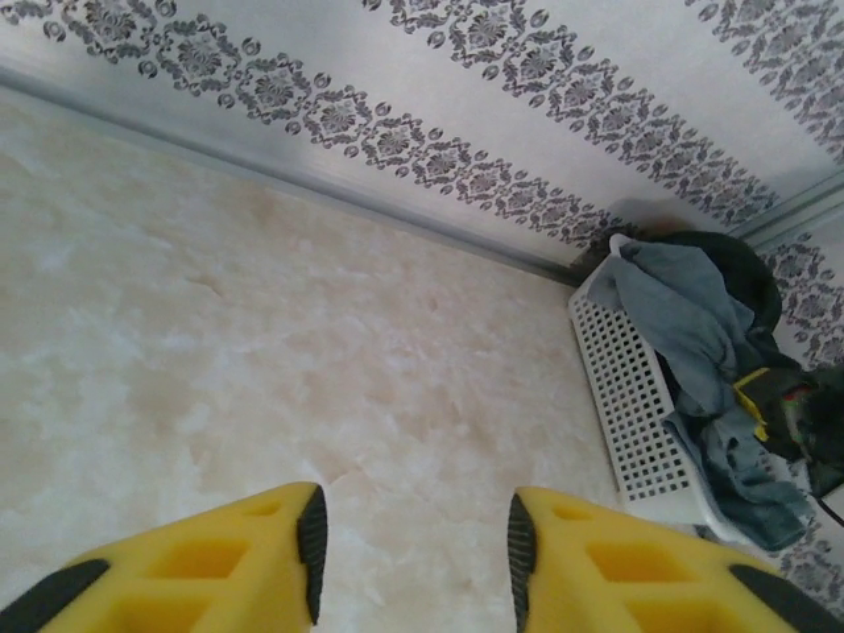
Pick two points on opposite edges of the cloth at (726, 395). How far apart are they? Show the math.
Physical size ~ 32.0 cm
Edge pixels: (635, 242), (799, 516)
Apparent size = sqrt((799 - 635)**2 + (516 - 242)**2) = 319 px
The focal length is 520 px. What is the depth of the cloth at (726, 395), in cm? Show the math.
Depth = focal length * physical size / apparent size = 520 * 32.0 / 319 = 52.2 cm
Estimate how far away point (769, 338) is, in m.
0.56
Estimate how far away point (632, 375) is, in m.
0.56
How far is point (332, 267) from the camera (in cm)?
47.1
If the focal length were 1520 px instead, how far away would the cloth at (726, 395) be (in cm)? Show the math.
Depth = focal length * physical size / apparent size = 1520 * 32.0 / 319 = 152.5 cm
